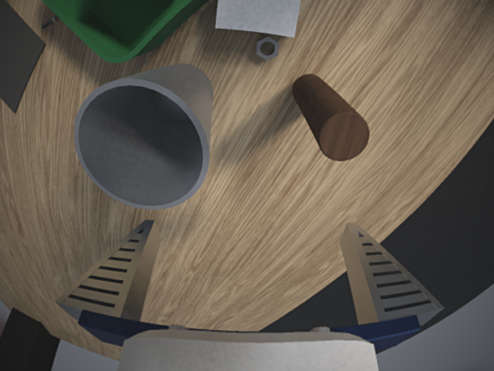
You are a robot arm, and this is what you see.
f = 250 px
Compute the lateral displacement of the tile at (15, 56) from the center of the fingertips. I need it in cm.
23.2 left
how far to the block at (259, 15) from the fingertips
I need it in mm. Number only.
130
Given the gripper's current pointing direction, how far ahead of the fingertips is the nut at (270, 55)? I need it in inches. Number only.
4.7
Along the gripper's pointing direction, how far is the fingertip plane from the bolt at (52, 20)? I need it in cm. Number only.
12.0
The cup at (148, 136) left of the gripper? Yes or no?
Yes.
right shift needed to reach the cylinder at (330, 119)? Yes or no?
Yes.
